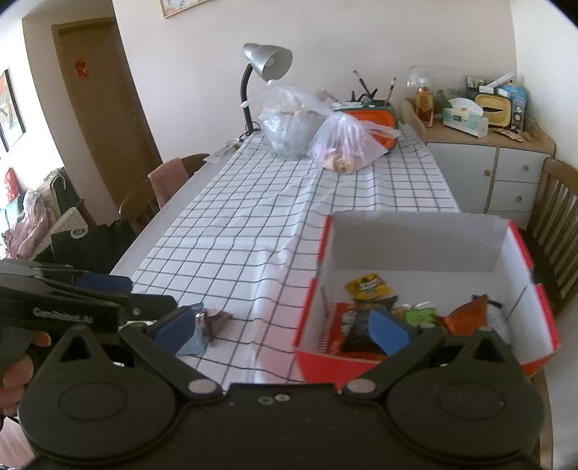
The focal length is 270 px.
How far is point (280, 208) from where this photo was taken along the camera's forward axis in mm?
604

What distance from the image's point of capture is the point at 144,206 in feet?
3.02

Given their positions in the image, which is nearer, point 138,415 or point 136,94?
point 138,415

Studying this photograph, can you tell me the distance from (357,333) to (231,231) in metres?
0.38

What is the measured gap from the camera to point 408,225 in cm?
34.5

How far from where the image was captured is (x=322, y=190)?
0.62m

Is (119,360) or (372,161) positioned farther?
(372,161)

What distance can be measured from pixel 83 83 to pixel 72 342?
2.65 m

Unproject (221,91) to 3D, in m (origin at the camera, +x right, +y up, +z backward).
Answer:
(-0.288, 0.706, -1.061)

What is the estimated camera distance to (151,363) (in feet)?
0.20

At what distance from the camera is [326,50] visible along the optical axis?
868mm

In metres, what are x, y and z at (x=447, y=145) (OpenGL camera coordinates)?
(0.530, 0.330, -0.718)

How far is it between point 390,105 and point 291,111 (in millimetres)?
305

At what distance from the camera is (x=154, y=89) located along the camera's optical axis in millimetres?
1081

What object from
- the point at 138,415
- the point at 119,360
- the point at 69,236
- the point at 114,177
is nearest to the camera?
the point at 138,415

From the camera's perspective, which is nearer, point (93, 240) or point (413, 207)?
point (413, 207)

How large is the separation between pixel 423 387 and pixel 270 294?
0.36m

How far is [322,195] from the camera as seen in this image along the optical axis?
1.973 feet

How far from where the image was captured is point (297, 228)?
0.52 m

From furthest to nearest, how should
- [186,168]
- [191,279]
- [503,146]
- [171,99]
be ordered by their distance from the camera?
[171,99] > [186,168] > [503,146] > [191,279]

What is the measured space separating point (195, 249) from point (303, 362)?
1.284 feet

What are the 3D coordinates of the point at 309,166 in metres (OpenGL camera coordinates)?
(0.072, 0.230, -0.750)

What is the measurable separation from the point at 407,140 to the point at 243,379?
83.0cm
